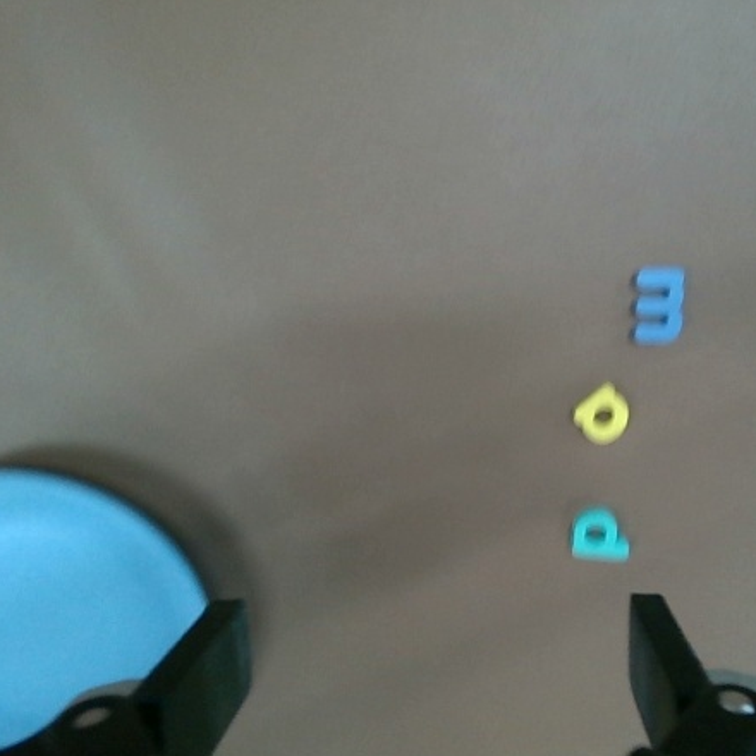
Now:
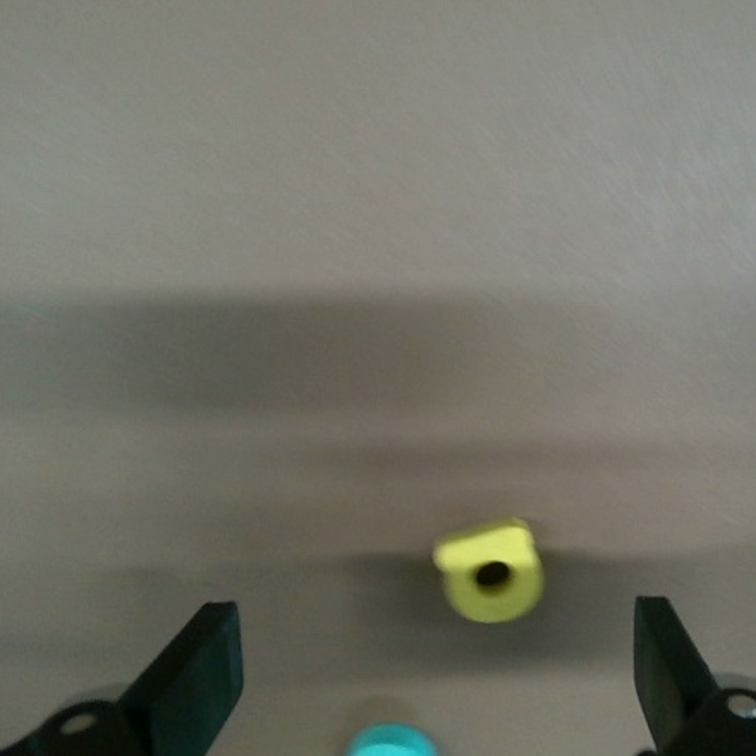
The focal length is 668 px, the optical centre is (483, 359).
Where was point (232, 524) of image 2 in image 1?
[465, 445]
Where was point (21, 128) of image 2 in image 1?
[298, 304]
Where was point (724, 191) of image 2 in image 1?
[629, 188]
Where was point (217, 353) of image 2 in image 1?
[426, 367]
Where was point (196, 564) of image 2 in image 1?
[456, 472]
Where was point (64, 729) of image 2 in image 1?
on the gripper
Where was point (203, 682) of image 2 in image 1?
on the gripper
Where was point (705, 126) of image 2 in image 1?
[607, 162]
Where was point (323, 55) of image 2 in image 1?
[419, 211]
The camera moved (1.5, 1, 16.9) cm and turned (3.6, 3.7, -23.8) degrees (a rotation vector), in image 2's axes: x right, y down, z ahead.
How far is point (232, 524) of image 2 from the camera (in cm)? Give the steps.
In image 1: (465, 445)
Lens distortion: small
Without the rotation = (465, 445) rotated by (-3.6, -3.7, 23.8) degrees = (380, 464)
Shift in x = 380 − 232 = 148 px
Pixels from centre = 380 − 483 = -103 px
Depth = (focal length × move right − pixels from centre × move ahead) / shift = (668 × 1.5 − (-103) × 16.9) / 148 = (1002 − (-1740.7)) / 148 = 2742.7 / 148 = 18.5 cm
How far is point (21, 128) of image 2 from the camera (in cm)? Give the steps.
In image 1: (298, 304)
Lens distortion: small
Without the rotation = (298, 304) rotated by (-3.6, -3.7, 23.8) degrees = (283, 265)
Shift in x = 283 − 21 = 262 px
Pixels from centre = 283 − 483 = -200 px
Depth = (focal length × move right − pixels from centre × move ahead) / shift = (668 × 1.5 − (-200) × 16.9) / 262 = (1002 − (-3380)) / 262 = 4382 / 262 = 16.7 cm
